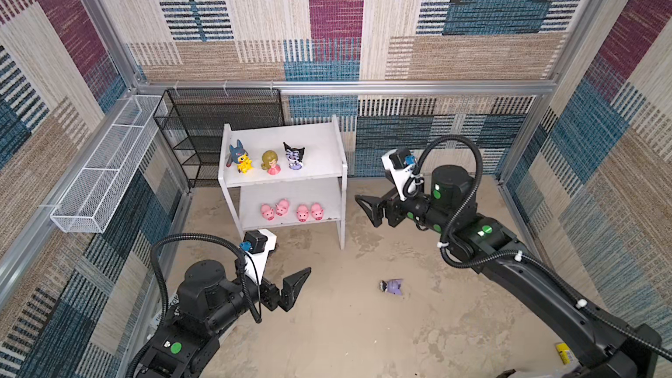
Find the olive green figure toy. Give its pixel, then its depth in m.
(269, 157), 0.753 m
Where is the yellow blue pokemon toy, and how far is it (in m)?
(238, 155), 0.749 m
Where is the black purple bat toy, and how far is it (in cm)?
(294, 155), 74.9 cm
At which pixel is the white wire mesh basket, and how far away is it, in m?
(88, 203), 0.717 m
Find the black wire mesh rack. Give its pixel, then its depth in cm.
(194, 120), 106.4 cm
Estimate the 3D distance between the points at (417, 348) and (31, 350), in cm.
82.4
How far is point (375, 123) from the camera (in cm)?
109.8
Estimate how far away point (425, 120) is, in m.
1.097
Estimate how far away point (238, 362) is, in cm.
84.1
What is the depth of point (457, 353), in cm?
84.3
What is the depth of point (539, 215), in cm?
107.6
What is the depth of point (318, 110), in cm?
105.5
